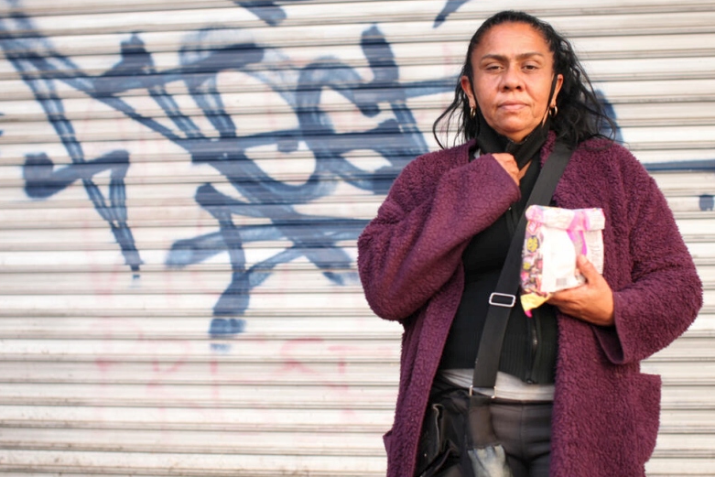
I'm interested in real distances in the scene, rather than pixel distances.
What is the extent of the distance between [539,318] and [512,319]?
62mm

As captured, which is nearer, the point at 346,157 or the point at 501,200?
the point at 501,200

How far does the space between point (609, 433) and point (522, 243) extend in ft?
1.51

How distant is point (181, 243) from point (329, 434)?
1.13m

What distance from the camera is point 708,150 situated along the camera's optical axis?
4.05 m

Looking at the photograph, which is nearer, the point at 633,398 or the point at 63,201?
the point at 633,398

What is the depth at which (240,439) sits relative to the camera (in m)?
4.37

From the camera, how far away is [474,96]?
236 centimetres

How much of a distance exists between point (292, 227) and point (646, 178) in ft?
7.71

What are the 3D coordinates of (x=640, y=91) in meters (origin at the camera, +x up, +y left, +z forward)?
(0.66, -1.26, 4.10)

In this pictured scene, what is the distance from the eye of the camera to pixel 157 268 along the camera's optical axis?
439 cm

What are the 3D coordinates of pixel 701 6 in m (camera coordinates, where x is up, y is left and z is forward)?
(1.02, -1.51, 4.05)

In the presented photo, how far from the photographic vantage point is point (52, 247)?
175 inches

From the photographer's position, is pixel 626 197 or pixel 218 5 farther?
pixel 218 5

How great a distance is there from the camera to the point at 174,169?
14.3 feet

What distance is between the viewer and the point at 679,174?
13.4ft

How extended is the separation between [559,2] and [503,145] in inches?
82.0

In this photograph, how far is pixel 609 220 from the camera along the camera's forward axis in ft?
6.98

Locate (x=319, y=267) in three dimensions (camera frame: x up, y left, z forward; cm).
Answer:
(-14, 18, 431)

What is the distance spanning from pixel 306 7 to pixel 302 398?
1.82 metres

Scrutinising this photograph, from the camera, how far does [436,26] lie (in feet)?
13.8
